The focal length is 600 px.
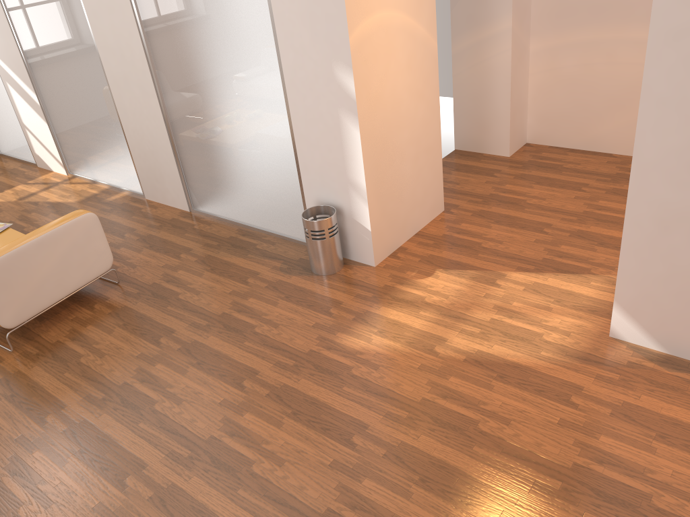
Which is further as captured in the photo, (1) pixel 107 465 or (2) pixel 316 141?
(2) pixel 316 141

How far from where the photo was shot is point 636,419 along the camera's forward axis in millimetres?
2880

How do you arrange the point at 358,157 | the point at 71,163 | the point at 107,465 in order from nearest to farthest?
1. the point at 107,465
2. the point at 358,157
3. the point at 71,163

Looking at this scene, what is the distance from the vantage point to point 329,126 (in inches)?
157

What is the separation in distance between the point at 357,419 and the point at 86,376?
5.77ft

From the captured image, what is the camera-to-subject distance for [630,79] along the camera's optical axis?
5.18 m

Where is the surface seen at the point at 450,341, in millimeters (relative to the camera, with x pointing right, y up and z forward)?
(626, -494, 3545)

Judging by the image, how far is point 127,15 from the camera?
4.78 meters

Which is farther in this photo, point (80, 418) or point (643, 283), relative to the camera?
point (80, 418)

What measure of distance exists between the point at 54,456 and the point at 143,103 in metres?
3.20

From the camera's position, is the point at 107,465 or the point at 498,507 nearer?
the point at 498,507

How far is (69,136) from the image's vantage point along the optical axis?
21.2ft

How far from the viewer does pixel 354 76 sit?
12.1ft

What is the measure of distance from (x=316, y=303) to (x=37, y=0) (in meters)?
4.08

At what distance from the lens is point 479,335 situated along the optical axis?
3560mm

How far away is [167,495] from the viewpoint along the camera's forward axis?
2831 millimetres

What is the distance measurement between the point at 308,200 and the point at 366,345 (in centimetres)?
136

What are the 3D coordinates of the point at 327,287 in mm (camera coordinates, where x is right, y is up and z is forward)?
(-126, -202, 4216)

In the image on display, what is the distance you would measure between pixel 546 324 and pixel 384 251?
1.32 meters

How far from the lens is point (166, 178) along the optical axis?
5584mm

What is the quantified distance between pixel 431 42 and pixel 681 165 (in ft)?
6.89

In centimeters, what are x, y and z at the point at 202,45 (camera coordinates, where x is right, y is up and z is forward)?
(-106, 158, 443)

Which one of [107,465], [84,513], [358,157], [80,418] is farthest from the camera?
[358,157]
